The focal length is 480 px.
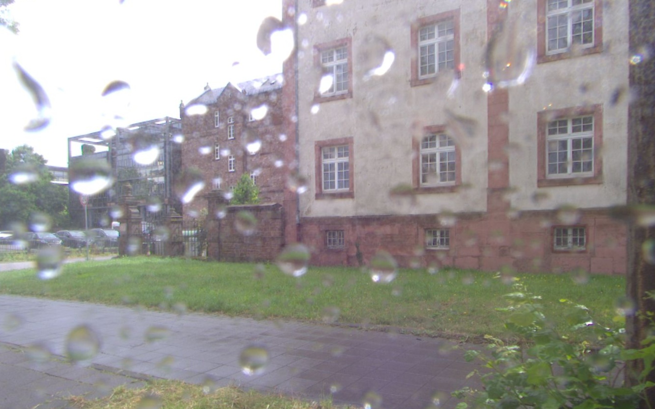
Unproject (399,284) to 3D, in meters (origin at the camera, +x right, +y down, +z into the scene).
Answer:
(1.44, 1.54, 9.59)

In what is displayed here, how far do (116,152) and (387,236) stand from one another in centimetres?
7138

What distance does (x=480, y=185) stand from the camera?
14.4m

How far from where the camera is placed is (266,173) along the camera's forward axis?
193 ft

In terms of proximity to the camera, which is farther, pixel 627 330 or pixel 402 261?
pixel 402 261

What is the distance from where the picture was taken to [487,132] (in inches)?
569

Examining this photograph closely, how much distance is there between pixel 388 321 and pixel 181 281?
6664mm

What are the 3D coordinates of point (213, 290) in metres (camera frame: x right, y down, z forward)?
(-2.29, 1.66, 9.60)

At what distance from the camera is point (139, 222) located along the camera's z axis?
23.4 metres

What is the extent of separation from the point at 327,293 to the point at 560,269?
7930 mm

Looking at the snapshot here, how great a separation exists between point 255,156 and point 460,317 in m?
54.9

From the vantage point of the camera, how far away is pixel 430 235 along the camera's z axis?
601 inches

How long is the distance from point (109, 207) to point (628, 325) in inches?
3172

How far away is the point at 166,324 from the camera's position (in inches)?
284

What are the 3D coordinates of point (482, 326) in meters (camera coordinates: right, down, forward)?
(1.96, 1.49, 6.03)

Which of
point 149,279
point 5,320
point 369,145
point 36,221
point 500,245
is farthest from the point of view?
point 36,221

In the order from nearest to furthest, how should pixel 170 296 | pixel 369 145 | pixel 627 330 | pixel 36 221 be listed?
pixel 627 330, pixel 170 296, pixel 369 145, pixel 36 221

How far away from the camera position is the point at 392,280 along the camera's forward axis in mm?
10762

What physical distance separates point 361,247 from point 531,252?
5.45 meters

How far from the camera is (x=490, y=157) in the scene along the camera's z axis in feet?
47.1

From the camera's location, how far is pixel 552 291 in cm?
832

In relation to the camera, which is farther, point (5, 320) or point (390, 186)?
point (390, 186)

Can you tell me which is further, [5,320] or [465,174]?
[465,174]
